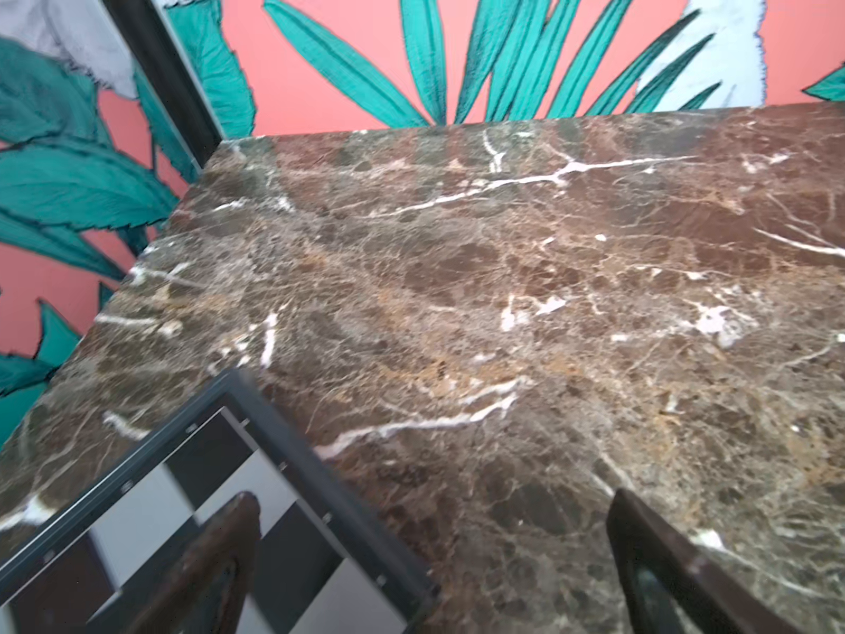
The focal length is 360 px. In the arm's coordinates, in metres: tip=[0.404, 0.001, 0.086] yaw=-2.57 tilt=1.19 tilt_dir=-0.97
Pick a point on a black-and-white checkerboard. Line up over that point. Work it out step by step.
Black-and-white checkerboard: pixel (86, 579)
Going straight down, the gripper lands at: (441, 559)
Offset right in the picture: about -0.120 m
Offset up in the picture: about -0.009 m
Picture right, in the arm's axes = (cos(yaw), sin(yaw)) = (cos(-2.57), sin(-2.57)) = (-0.841, -0.541)
Picture up, in the arm's axes = (-sin(yaw), cos(yaw)) = (0.541, -0.841)
Move = offset right * picture right + offset up * picture up = -0.120 * (-0.841, -0.541) + (-0.009) * (0.541, -0.841) = (0.096, 0.072) m
Goal = tip + move = (0.404, 0.001) + (0.096, 0.072) = (0.500, 0.073) m
Length of the move = sqrt(0.096^2 + 0.072^2) = 0.120 m
Already lined up (within 0.02 m)? 0.120 >= 0.02, so no
